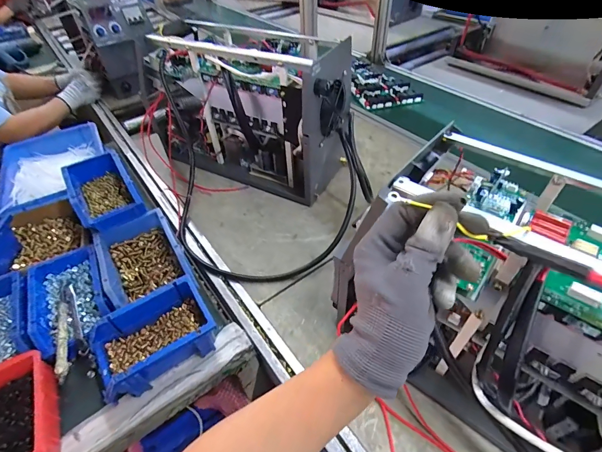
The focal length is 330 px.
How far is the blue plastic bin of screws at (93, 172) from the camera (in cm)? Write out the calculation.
Edge pixels: (87, 159), (118, 226)
Actual size ≈ 13.7 cm
Size in pixels = √((118 − 87)² + (226 − 159)²) = 74 px
Distance = focal length × actual size ÷ size in pixels = 330 × 13.7 ÷ 74 = 61.1 cm
